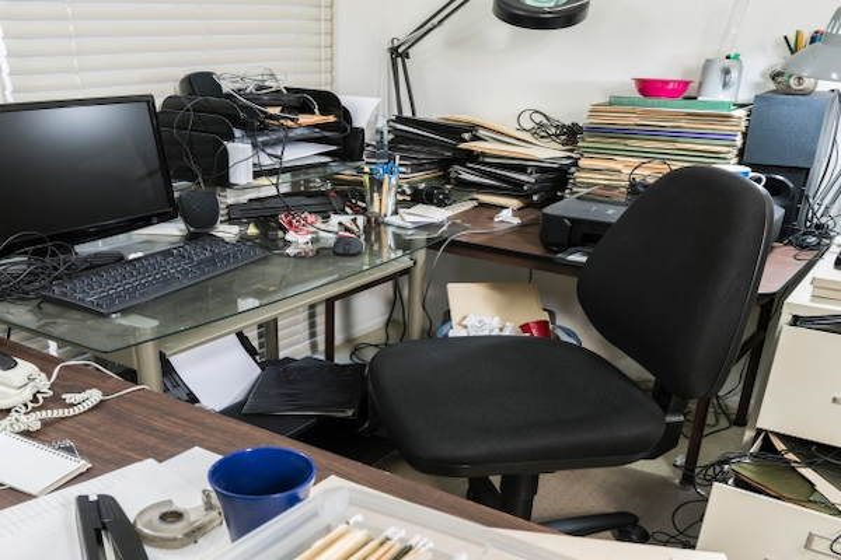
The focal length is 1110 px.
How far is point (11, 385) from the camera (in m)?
1.496
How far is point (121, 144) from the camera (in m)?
1.948
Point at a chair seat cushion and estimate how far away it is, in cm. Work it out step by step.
Position in the image: (509, 406)
Edges: (372, 389), (663, 420)
Span in pixels = √((663 − 372)² + (420 − 389)²) = 293 px
True span ≈ 46.8 cm
Distance = focal length × true span ÷ span in pixels = 1110 × 46.8 ÷ 293 = 177.3 cm
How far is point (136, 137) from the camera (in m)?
1.971
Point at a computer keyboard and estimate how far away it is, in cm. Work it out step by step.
Position in the image: (153, 275)
Edges: (41, 294), (265, 249)
Span in pixels = √((265 − 41)² + (294 − 249)²) = 228 px
True span ≈ 37.4 cm
Distance = focal length × true span ÷ span in pixels = 1110 × 37.4 ÷ 228 = 182.1 cm
